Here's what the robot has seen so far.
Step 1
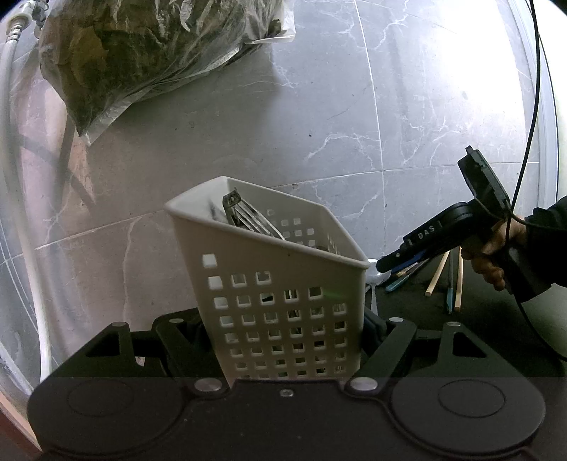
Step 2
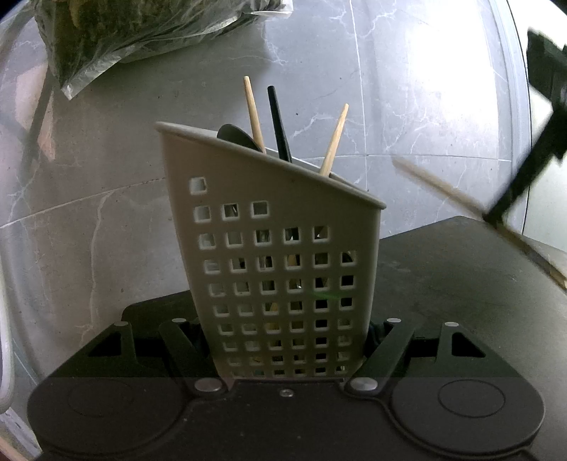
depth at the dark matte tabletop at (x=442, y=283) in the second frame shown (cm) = 27.8
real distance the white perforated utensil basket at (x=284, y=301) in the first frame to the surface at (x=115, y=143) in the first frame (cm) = 29.7
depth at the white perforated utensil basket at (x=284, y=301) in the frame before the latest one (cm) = 9.9
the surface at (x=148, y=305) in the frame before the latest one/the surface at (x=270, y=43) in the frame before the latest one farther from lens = surface at (x=148, y=305) in the frame before the latest one
